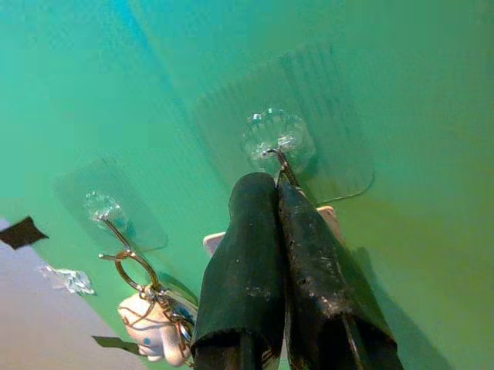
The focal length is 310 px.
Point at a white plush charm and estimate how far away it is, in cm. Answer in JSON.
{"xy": [157, 335], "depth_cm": 17.3}
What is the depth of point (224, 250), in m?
0.07
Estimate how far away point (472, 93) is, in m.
0.09
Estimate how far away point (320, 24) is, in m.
0.09
